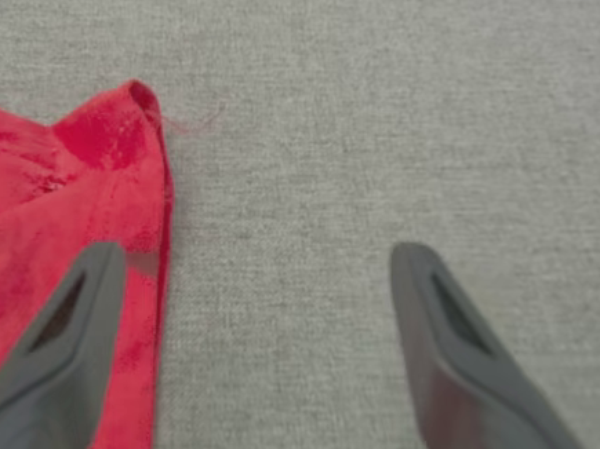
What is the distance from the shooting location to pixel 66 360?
0.262 feet

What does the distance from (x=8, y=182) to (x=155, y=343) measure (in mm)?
59

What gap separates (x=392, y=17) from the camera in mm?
234

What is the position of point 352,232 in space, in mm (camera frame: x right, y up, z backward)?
(14, -2, -181)

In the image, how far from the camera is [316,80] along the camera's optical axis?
0.21 metres

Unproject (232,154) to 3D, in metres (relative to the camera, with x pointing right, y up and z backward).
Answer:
(-0.019, 0.020, -0.191)

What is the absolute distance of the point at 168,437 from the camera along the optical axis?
0.15m

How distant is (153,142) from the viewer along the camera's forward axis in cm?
17.8

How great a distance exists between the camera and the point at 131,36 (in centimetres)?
21.6

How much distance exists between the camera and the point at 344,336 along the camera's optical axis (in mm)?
164

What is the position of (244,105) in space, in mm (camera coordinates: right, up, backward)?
(-17, 36, -203)

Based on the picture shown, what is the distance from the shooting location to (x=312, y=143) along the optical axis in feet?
0.65

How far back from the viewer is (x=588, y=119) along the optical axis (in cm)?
21.5

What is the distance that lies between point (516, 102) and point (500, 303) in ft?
0.24

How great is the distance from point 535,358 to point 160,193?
0.332ft
